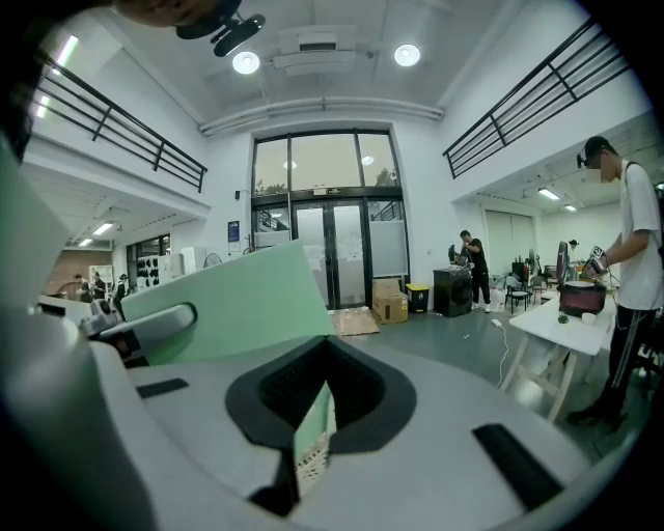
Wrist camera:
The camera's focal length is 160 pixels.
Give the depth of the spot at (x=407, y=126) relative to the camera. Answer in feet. About 9.3 feet.
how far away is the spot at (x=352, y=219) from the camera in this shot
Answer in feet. About 10.4 feet.
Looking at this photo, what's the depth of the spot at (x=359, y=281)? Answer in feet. About 10.5 feet.
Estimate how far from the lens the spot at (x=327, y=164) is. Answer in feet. About 10.5 feet.
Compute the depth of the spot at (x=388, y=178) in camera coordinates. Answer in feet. About 10.4 feet.
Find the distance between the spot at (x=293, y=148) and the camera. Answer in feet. About 10.5 feet.
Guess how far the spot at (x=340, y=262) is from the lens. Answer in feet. About 10.5 feet.
